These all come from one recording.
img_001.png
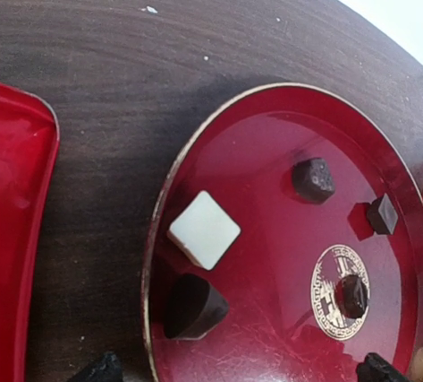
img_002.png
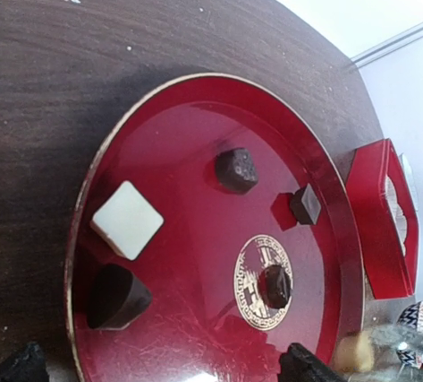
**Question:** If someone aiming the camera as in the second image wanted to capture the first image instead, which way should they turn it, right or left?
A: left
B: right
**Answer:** A

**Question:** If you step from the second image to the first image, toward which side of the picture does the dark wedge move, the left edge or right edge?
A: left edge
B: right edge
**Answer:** B

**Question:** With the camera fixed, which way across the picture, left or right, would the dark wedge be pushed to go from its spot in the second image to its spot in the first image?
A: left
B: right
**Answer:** B

